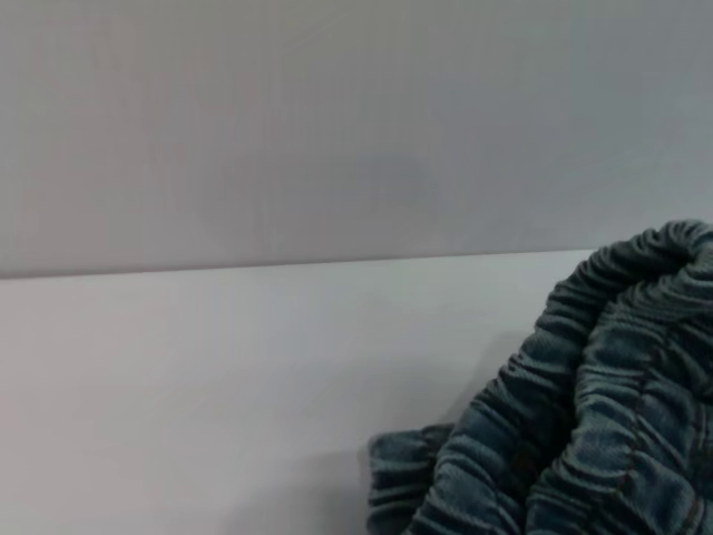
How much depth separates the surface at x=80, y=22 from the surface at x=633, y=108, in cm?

4.4 centimetres.

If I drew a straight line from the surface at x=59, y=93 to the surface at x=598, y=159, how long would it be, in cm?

22.7 centimetres.

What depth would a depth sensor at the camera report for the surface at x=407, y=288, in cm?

31.9 centimetres.

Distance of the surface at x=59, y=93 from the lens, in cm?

26.0 centimetres.

